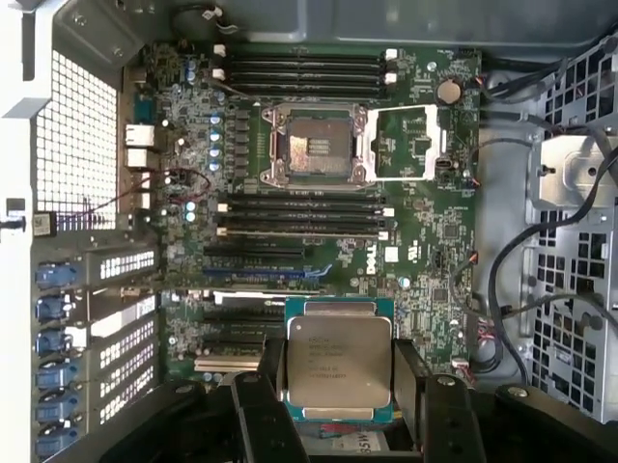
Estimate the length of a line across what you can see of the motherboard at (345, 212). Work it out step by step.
Actual span ≈ 28.6 cm
Edges: (157, 212), (473, 212)
Span in the image = 473 − 157 = 316 px
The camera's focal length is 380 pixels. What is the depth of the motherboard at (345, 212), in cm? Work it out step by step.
Depth = focal length × actual span / span in the image = 380 × 28.6 / 316 = 34.4 cm
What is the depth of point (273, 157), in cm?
34.0
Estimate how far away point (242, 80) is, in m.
0.34
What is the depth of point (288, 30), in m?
0.32
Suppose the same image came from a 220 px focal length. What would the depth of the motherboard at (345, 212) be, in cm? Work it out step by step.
Depth = focal length × actual span / span in the image = 220 × 28.6 / 316 = 19.9 cm
